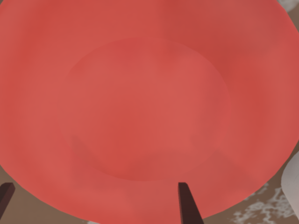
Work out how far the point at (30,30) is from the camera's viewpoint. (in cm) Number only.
14.3
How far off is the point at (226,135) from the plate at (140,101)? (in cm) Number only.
7.4
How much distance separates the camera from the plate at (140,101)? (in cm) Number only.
18.1
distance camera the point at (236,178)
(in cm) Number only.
21.3
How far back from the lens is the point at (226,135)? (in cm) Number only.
19.9
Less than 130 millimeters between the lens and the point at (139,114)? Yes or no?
No
